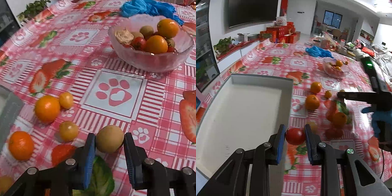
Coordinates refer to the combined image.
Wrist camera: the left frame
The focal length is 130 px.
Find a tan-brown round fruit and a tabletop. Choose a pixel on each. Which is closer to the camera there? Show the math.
Tan-brown round fruit: at (110, 139), depth ≈ 11.0 cm
Tabletop: at (175, 108), depth ≈ 14.5 cm
Compare the depths: 11.0 < 14.5
Answer: tan-brown round fruit
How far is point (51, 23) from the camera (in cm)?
35.2
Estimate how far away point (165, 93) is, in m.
0.157
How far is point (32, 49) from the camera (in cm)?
27.9
